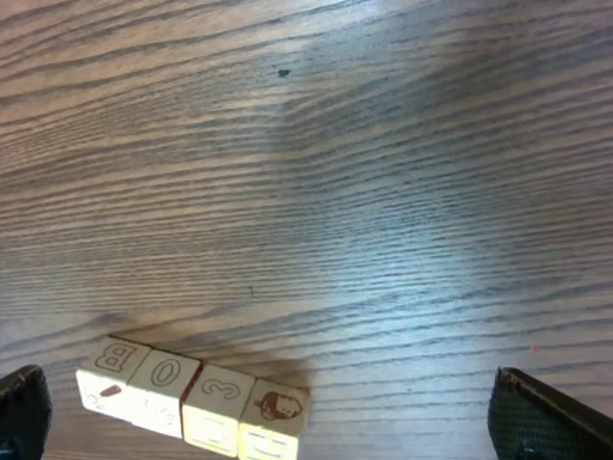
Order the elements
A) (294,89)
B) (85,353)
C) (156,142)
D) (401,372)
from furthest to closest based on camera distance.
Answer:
(85,353)
(401,372)
(156,142)
(294,89)

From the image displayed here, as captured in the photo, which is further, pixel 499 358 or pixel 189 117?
pixel 499 358

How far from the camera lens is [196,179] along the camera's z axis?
0.200 m

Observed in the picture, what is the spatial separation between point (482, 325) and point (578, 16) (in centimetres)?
12.1

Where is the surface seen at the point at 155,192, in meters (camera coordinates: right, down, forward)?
(-0.071, -0.018, 0.208)

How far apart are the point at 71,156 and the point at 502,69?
186 millimetres

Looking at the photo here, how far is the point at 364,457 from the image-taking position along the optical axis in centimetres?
25.8

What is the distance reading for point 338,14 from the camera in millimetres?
159

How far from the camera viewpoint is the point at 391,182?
18.2cm

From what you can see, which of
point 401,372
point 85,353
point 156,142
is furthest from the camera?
point 85,353

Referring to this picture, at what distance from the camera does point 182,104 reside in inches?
7.29

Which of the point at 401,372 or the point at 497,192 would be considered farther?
the point at 401,372

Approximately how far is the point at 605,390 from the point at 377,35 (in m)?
0.175

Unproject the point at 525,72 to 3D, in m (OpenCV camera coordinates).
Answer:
(0.072, -0.052, 0.156)

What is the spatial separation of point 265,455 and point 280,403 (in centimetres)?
2.6

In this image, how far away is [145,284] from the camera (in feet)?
0.772

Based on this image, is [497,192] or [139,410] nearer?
[497,192]

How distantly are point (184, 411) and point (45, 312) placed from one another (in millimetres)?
111

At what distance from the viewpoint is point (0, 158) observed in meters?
0.218

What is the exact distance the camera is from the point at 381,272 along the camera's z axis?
20.2cm

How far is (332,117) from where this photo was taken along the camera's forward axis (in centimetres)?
17.5

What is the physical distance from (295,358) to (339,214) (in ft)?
0.281

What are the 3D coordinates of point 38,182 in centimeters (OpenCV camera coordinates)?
(-13.6, -2.4, 22.0)
